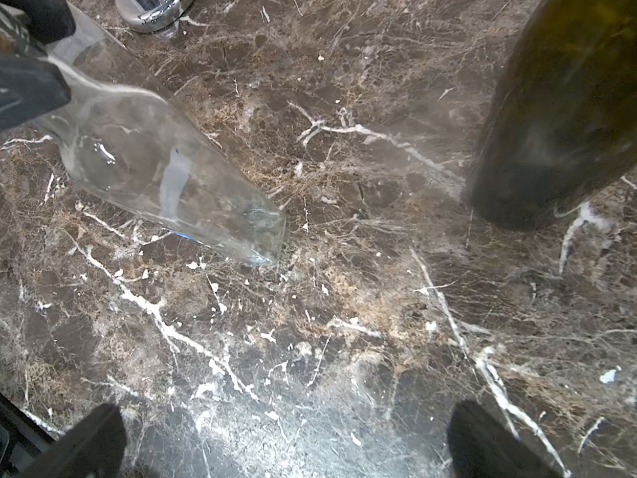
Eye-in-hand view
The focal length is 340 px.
camera to the surface at 118,423 distance pls
3.6 inches from the camera.
camera to the surface at 396,240 distance pls
12.2 inches from the camera.
Figure out whether the surface at 269,406 or the surface at 74,299 is nearer the camera.
Looks like the surface at 269,406.
Depth estimate for the surface at 18,37, please.
It's 4.3 inches away.
Checking: how far is the surface at 118,256 from my camera right now?
Estimated at 15.2 inches.
Estimate the camera's range to the surface at 356,35.
14.4 inches.
